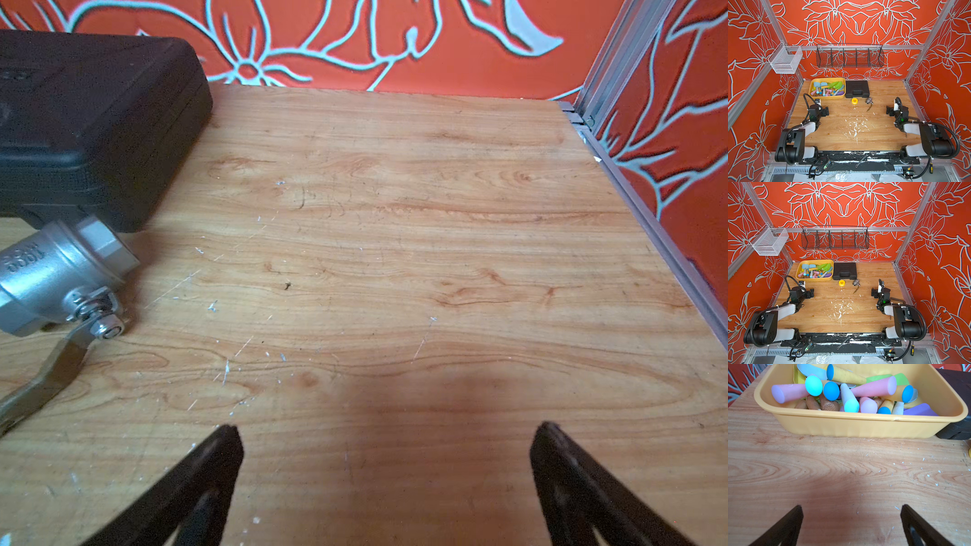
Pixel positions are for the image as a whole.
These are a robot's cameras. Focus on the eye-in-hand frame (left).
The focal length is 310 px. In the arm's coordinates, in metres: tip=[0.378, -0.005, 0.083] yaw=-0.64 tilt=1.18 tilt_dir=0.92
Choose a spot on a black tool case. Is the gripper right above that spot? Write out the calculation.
Black tool case: pixel (62, 118)
Going straight down, the gripper lands at: (383, 479)
Gap right in the image ≈ -0.210 m
Gap up in the image ≈ 0.169 m
Image right, in the arm's axes = (cos(yaw), sin(yaw)) = (cos(-0.64), sin(-0.64)) = (0.802, -0.597)
Image up, in the arm's axes = (-sin(yaw), cos(yaw)) = (0.597, 0.802)
Move = gap right × image right + gap up × image up = -0.210 × (0.802, -0.597) + 0.169 × (0.597, 0.802) = (-0.068, 0.261) m
Goal = tip + move = (0.378, -0.005) + (-0.068, 0.261) = (0.310, 0.256) m
Distance to move = √((-0.068)² + 0.261²) = 0.270 m
Lined up (within 0.02 m)? 0.270 ≥ 0.02, so no
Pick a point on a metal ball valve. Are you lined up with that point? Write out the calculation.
Metal ball valve: pixel (49, 274)
Going straight down, the gripper lands at: (383, 479)
Gap right in the image ≈ -0.179 m
Gap up in the image ≈ 0.078 m
Image right, in the arm's axes = (cos(yaw), sin(yaw)) = (cos(-0.64), sin(-0.64)) = (0.802, -0.597)
Image up, in the arm's axes = (-sin(yaw), cos(yaw)) = (0.597, 0.802)
Move = gap right × image right + gap up × image up = -0.179 × (0.802, -0.597) + 0.078 × (0.597, 0.802) = (-0.097, 0.169) m
Goal = tip + move = (0.378, -0.005) + (-0.097, 0.169) = (0.281, 0.164) m
Distance to move = √((-0.097)² + 0.169²) = 0.195 m
Lined up (within 0.02 m)? 0.195 ≥ 0.02, so no
